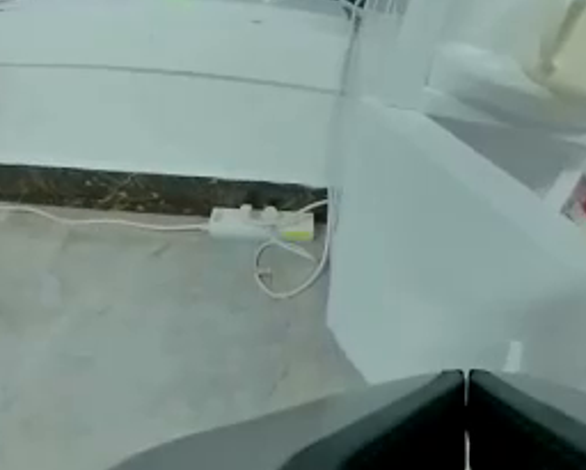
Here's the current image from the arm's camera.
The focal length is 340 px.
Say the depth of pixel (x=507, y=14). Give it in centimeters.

Estimated at 21.2 centimeters.

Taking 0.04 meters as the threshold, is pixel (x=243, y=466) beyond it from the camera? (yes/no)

Yes

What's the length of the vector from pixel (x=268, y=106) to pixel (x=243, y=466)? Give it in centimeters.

55.2 centimeters or so.

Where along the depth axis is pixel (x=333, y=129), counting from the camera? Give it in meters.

0.577 meters, roughly.

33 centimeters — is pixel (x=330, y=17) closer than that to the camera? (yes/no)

No

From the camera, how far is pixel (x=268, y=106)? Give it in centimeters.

That's 56.2 centimeters.

